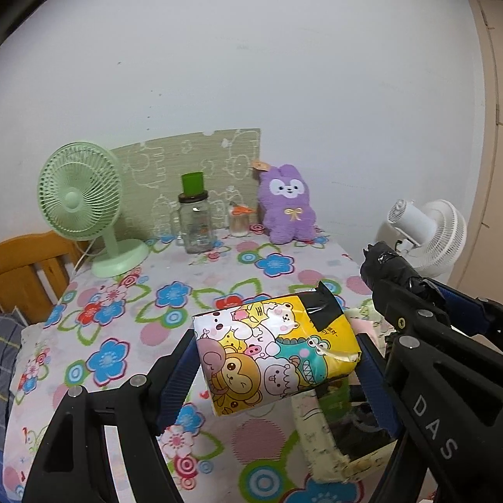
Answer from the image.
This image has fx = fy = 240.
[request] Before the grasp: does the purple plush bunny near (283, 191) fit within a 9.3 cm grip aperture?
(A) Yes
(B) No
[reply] (B) No
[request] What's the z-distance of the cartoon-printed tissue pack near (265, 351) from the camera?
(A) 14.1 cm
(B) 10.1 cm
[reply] (B) 10.1 cm
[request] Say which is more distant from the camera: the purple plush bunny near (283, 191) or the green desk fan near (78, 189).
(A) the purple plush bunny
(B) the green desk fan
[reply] (A) the purple plush bunny
